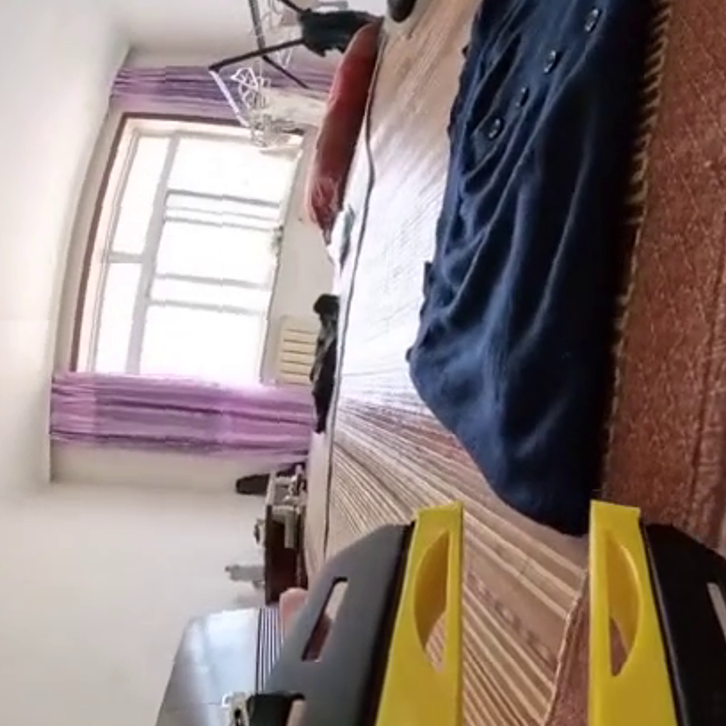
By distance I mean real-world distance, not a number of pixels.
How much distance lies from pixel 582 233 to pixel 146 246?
6.531 meters

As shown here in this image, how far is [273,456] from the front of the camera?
20.017 ft

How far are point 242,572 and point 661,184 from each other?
3.854m

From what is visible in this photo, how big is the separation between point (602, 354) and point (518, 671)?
0.253 m

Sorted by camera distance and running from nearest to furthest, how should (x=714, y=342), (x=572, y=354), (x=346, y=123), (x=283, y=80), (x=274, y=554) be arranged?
(x=714, y=342), (x=572, y=354), (x=346, y=123), (x=274, y=554), (x=283, y=80)

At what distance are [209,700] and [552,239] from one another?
2712mm

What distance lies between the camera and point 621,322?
0.280 metres

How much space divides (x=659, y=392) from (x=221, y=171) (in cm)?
672.6

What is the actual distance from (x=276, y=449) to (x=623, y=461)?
6039mm

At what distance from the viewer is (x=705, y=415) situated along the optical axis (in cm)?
20.1

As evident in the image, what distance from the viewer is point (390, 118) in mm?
1285

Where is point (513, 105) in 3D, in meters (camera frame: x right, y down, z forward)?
(0.134, -0.271, 0.483)

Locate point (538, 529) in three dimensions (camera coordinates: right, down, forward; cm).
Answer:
(12.5, 11.8, 33.4)

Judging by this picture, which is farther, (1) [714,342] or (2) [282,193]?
(2) [282,193]

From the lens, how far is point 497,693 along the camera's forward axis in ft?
1.166

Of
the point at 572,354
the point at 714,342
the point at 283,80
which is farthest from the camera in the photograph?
the point at 283,80

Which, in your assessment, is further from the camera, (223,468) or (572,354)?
(223,468)

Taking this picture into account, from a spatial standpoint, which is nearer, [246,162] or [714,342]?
[714,342]

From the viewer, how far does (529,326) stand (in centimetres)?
34.9

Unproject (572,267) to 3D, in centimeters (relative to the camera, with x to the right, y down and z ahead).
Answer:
(12.7, -6.5, 30.3)

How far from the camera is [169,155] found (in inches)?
239.37

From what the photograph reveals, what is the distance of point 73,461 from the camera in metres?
5.558

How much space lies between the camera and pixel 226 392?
588.9 cm
